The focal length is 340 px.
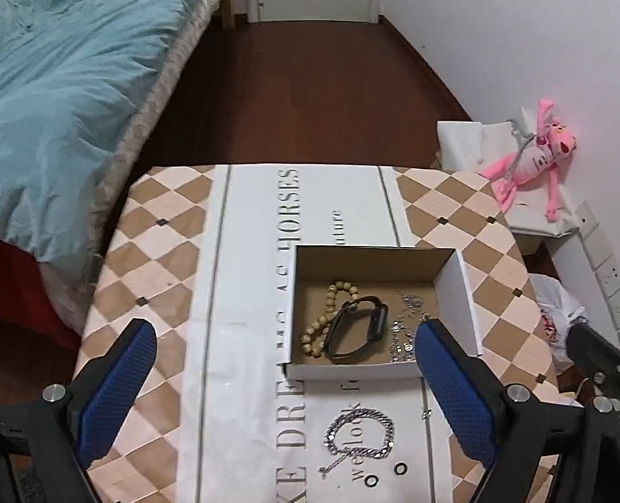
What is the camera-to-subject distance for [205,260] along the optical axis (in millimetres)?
398

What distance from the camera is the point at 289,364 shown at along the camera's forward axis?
26.9 centimetres

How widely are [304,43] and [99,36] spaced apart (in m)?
1.497

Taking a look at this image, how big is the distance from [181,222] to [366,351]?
28.2 cm

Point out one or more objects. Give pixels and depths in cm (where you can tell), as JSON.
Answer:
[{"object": "checkered bench", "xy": [165, 259], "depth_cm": 39.5}, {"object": "tan wooden bead bracelet", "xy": [326, 312]}, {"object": "black watch", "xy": [359, 334], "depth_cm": 35.6}]

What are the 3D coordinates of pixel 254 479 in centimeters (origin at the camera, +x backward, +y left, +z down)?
(-26.7, 4.7, 21.7)

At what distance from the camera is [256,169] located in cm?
48.8

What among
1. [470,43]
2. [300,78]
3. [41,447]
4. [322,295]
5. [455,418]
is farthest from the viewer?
[300,78]

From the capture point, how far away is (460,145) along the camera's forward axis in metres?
0.937

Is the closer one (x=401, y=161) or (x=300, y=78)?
(x=401, y=161)

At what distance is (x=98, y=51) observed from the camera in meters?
0.502

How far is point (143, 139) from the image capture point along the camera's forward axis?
59.0 centimetres

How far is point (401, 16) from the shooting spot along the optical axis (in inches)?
66.91

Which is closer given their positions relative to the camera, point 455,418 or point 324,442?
point 455,418

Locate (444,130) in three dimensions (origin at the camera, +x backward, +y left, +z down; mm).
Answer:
(-978, -436, -375)

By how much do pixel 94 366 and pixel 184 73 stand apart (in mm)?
1823

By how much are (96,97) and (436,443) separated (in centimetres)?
65.2

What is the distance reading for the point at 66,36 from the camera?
1.995 feet
